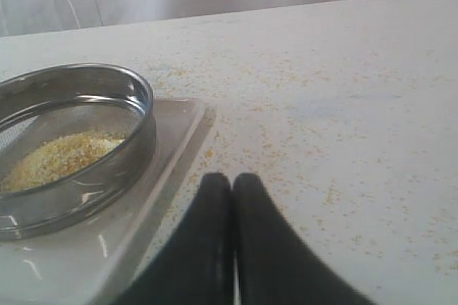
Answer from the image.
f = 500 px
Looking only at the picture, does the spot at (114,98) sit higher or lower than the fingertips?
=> Higher.
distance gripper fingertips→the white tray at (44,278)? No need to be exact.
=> 11 in.
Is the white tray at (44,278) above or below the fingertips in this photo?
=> Below.
